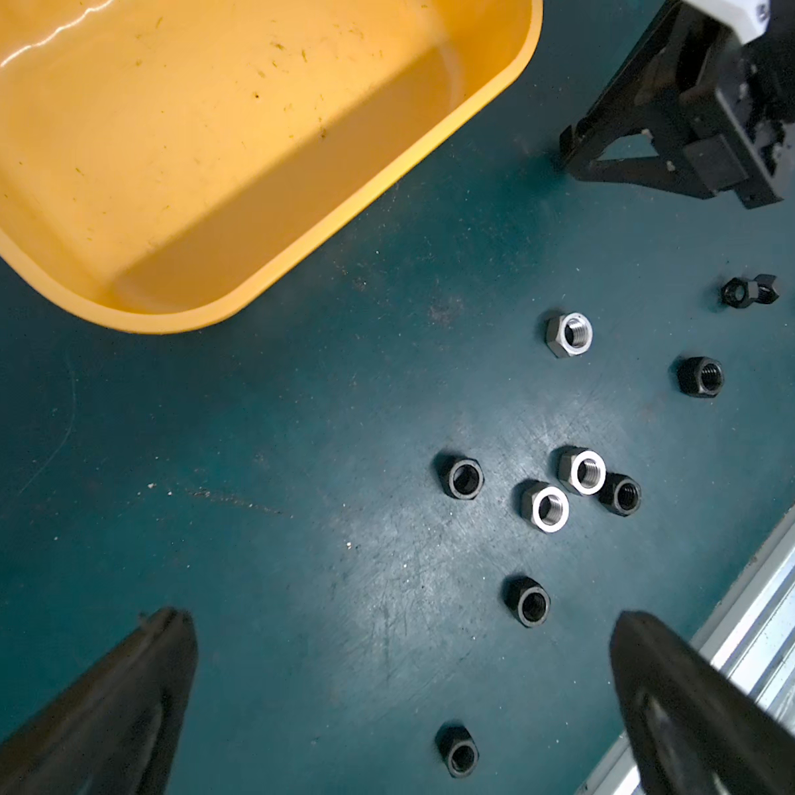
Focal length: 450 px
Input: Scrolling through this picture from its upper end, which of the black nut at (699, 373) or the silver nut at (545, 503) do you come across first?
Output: the black nut
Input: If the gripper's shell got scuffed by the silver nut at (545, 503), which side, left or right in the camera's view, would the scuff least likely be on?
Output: left
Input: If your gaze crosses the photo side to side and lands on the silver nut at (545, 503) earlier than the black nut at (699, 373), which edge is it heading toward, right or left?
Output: right
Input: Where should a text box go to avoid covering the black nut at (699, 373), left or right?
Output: left
